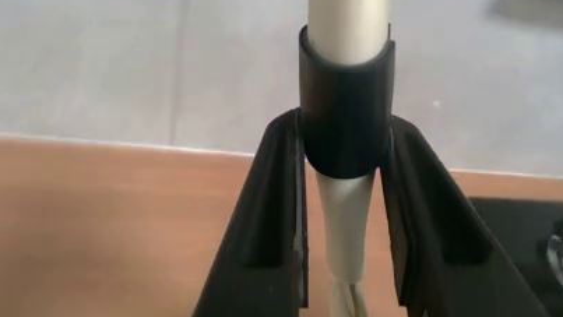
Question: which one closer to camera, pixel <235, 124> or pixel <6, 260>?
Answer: pixel <6, 260>

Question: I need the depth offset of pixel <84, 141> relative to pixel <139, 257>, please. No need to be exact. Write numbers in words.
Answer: five inches

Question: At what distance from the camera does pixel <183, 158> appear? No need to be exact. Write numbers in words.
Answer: twenty-seven inches

